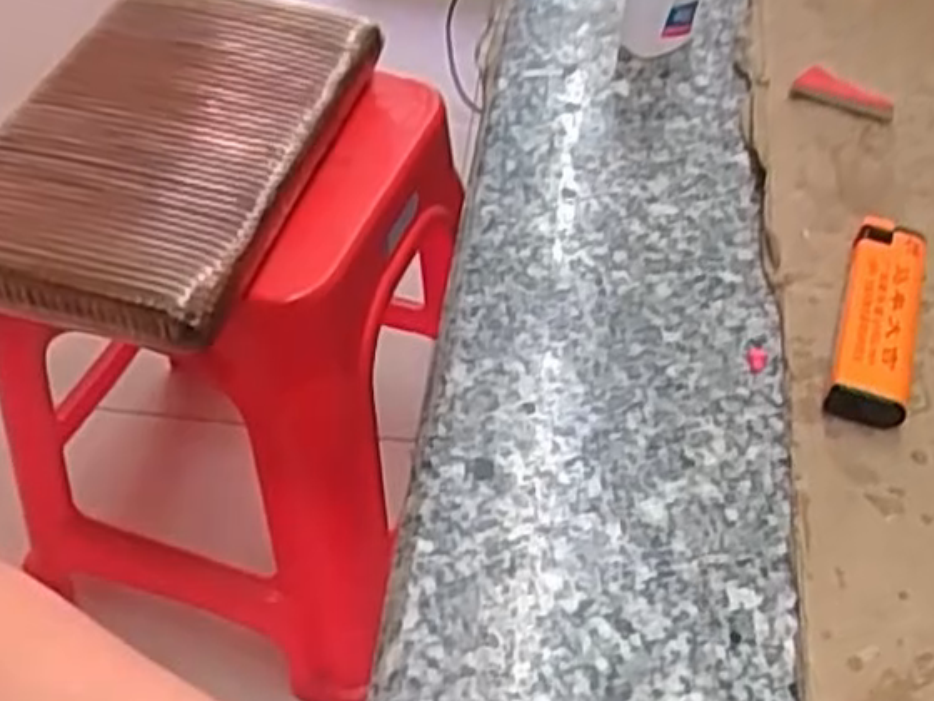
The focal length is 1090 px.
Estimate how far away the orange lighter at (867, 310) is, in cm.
34.5
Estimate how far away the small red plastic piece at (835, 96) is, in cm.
43.0
